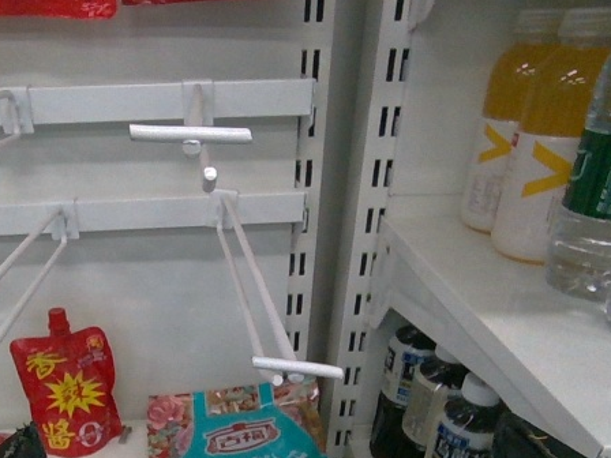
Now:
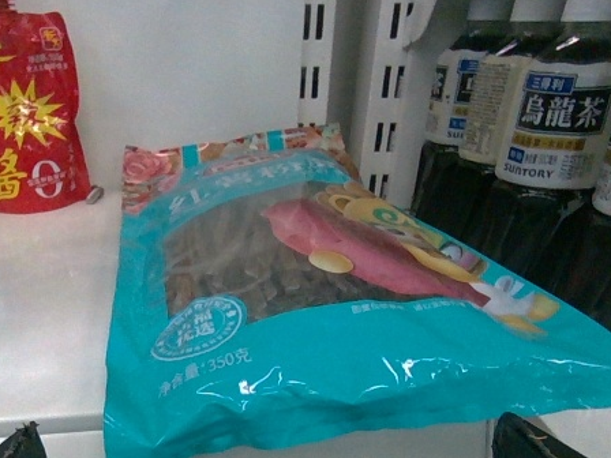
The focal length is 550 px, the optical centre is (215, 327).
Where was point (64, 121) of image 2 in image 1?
[103, 393]
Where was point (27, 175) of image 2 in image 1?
[76, 434]
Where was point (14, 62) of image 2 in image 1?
[67, 363]
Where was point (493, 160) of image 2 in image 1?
[423, 446]
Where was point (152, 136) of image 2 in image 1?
[168, 384]
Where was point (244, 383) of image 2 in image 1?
out of view
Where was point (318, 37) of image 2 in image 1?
[298, 312]
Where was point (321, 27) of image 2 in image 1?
[300, 306]
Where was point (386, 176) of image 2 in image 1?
[353, 399]
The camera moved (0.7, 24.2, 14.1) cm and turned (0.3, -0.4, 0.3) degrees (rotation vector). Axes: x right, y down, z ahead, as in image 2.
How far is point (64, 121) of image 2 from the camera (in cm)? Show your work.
In image 1: (103, 393)
Lens distortion: small
Without the rotation = (103, 393) rotated by (-0.3, 0.4, -0.3) degrees = (107, 396)
Shift in y = 396 − 121 = 275 px
Pixels from centre = 396 − 327 = 69 px
Depth = (focal length × move down − pixels from centre × move ahead) / shift = (550 × 24.2 − 69 × 14.1) / 275 = (13310 − 972.9) / 275 = 12337.1 / 275 = 44.9 cm
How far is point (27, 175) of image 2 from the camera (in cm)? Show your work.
In image 1: (76, 434)
Lens distortion: small
Without the rotation = (76, 434) rotated by (-0.3, 0.4, -0.3) degrees = (81, 438)
Shift in y = 438 − 175 = 263 px
Pixels from centre = 438 − 327 = 111 px
Depth = (focal length × move down − pixels from centre × move ahead) / shift = (550 × 24.2 − 111 × 14.1) / 263 = (13310 − 1565.1) / 263 = 11744.9 / 263 = 44.7 cm
